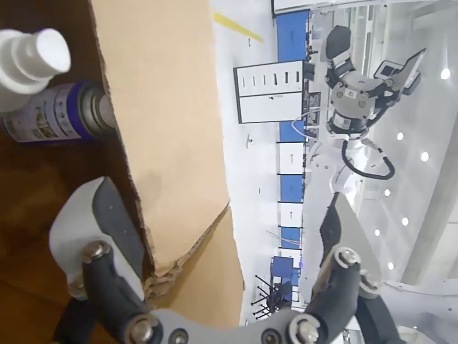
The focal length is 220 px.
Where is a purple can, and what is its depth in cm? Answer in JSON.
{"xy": [50, 113], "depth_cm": 14.6}
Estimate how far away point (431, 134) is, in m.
4.431
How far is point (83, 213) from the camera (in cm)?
8.4
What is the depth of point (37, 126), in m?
0.155
